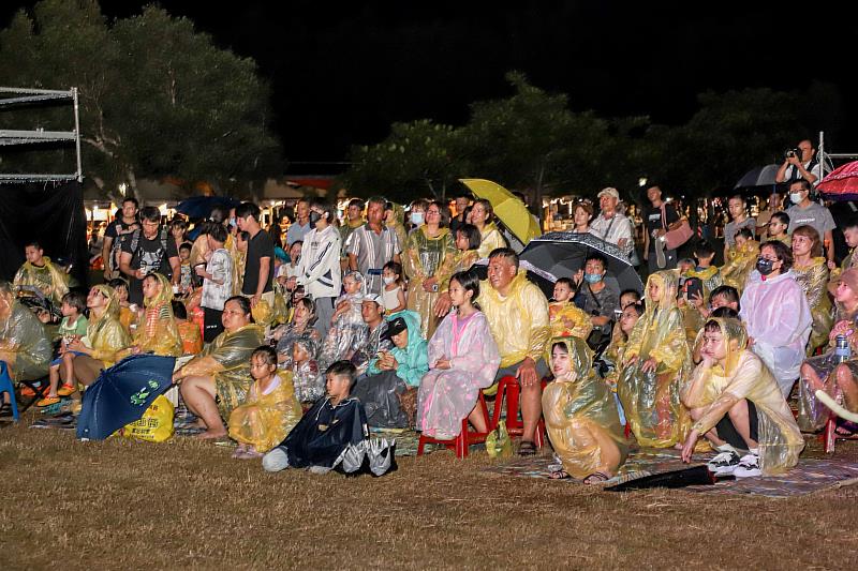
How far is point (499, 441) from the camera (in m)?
7.516
